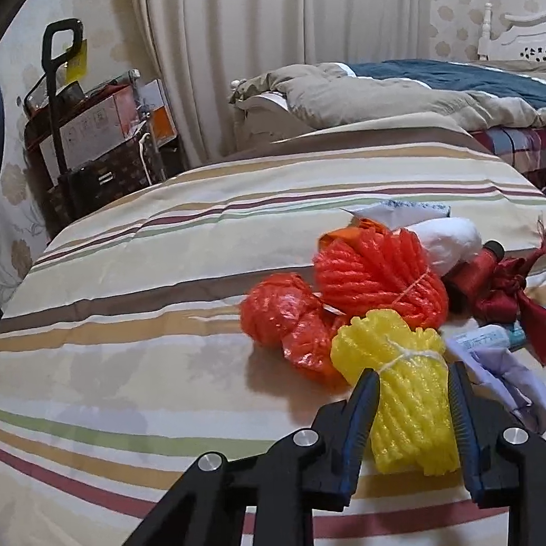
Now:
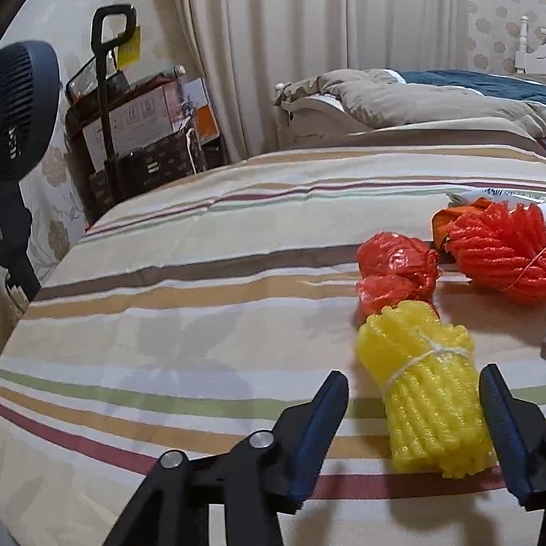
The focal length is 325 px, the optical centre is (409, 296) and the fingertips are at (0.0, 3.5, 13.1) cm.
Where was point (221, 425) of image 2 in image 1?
[128, 457]
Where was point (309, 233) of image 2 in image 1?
[214, 259]
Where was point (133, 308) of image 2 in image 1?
[68, 343]
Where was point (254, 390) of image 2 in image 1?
[148, 427]
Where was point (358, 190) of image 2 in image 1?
[269, 206]
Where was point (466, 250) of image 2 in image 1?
[326, 286]
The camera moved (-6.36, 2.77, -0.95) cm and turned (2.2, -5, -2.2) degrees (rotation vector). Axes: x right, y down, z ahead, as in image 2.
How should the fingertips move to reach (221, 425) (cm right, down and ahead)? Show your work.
Match in image 1: (128, 457)
Lens distortion: too large to triangulate
Estimated depth ≈ 13.8 cm
Right of the camera ≈ -9.8 cm
Down from the camera ≈ 6.7 cm
From the fingertips = (right, down, depth) - fingertips = (-9.8, 6.7, 13.8) - (0.0, 3.5, 13.1) = (-9.8, 3.2, 0.7) cm
Between the fingers? no
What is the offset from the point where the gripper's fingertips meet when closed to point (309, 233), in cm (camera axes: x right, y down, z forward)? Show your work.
Match in image 1: (214, 259)
Lens distortion: too large to triangulate
Estimated depth ≈ 27.0 cm
Right of the camera ≈ -8.8 cm
Down from the camera ≈ -5.5 cm
From the fingertips = (right, down, depth) - fingertips = (-8.8, -5.5, 27.0) - (0.0, 3.5, 13.1) = (-8.8, -9.0, 13.9) cm
Between the fingers? no
